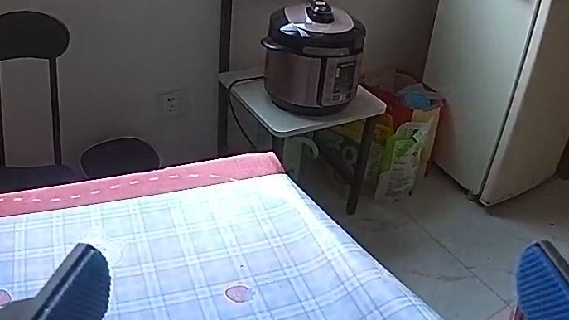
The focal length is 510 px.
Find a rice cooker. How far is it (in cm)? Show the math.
Pixel: (312, 45)
Edges: (264, 48), (360, 63)
Apparent size = sqrt((360 - 264)^2 + (63 - 48)^2) = 97 px
True size ≈ 26.5 cm
Distance = focal length * true size / apparent size = 510 * 26.5 / 97 = 139.3 cm
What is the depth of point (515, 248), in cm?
166.2
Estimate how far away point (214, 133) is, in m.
1.772
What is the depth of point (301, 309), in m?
0.514
